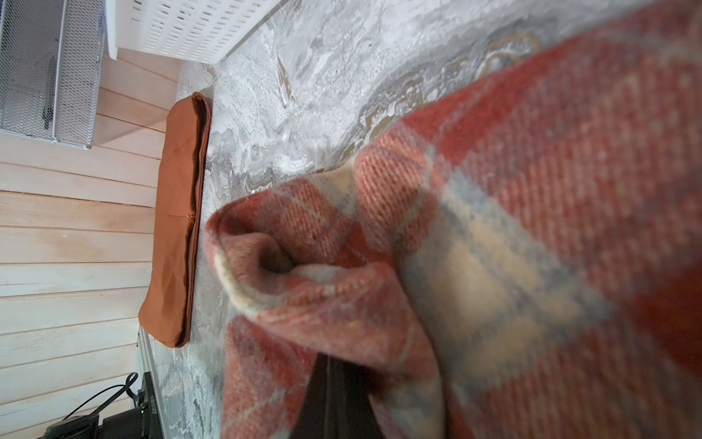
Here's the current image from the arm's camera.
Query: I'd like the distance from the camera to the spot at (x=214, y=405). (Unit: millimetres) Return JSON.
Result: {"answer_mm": 248}
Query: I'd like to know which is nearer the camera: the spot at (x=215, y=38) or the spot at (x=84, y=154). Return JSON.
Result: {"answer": "spot at (x=215, y=38)"}
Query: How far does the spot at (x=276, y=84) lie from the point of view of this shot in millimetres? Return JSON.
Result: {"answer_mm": 208}
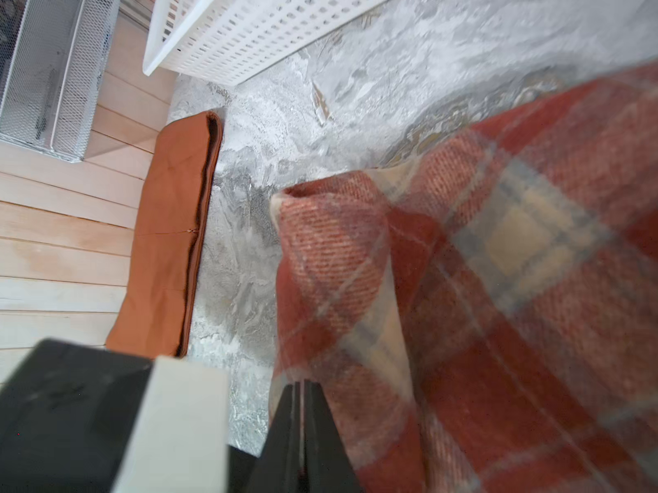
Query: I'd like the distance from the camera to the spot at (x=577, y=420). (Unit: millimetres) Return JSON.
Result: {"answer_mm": 108}
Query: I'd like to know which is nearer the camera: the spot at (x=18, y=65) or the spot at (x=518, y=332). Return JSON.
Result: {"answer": "spot at (x=518, y=332)"}
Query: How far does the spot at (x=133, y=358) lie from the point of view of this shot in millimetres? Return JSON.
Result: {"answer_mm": 60}
